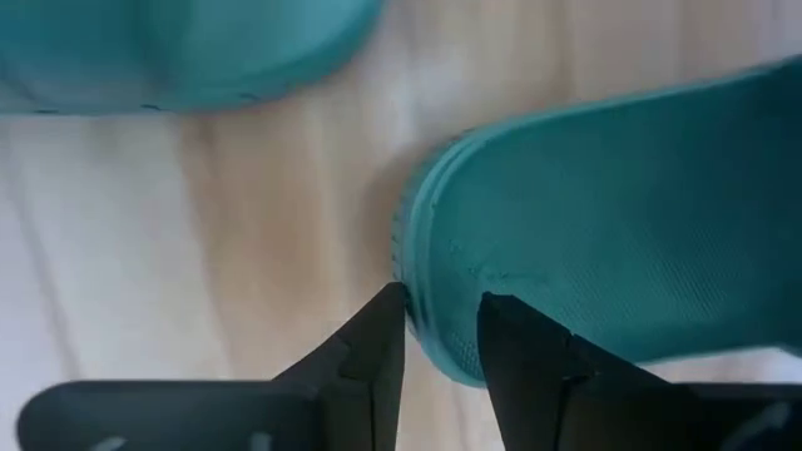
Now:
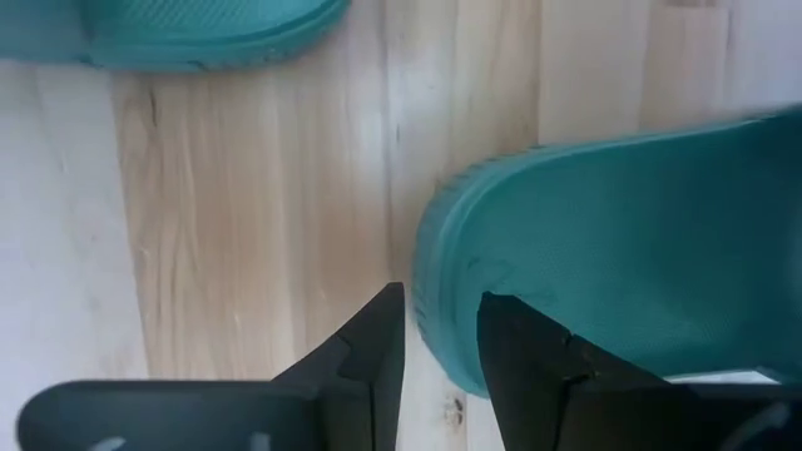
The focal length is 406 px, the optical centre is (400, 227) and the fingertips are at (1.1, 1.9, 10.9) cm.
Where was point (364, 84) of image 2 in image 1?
[397, 88]
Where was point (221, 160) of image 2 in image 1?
[273, 178]
